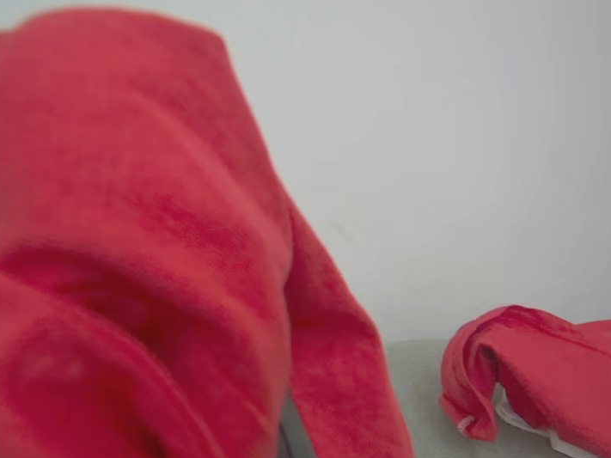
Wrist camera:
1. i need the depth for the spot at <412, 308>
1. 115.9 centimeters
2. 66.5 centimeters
2. 66.5 centimeters
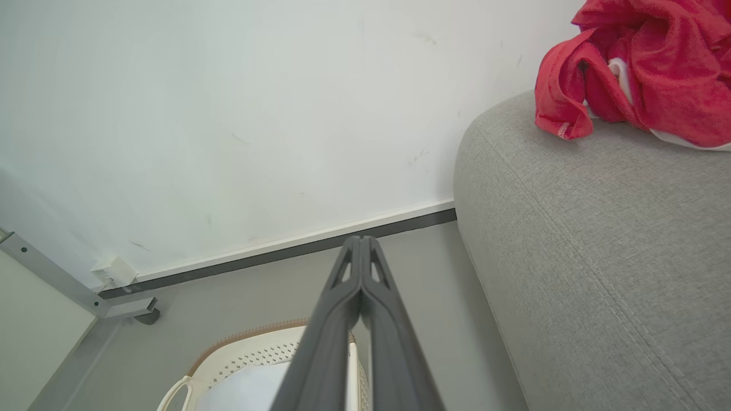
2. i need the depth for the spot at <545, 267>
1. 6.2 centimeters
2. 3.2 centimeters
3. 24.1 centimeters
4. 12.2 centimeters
3. 24.1 centimeters
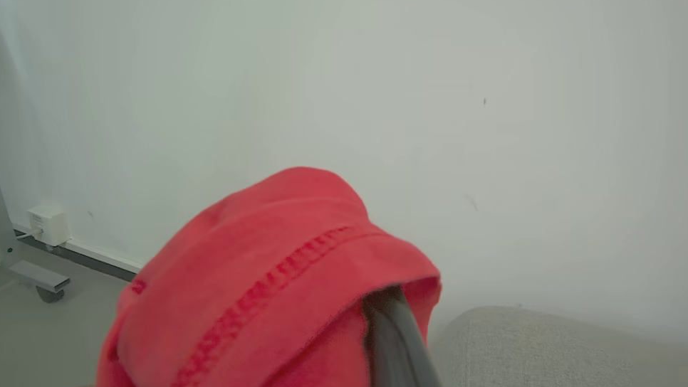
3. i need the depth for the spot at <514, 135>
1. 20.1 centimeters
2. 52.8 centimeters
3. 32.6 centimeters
2. 52.8 centimeters
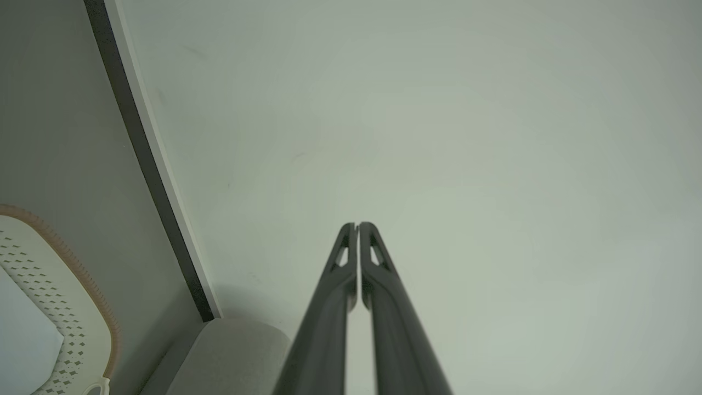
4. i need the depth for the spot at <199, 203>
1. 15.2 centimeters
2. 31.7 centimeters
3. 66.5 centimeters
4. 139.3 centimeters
3. 66.5 centimeters
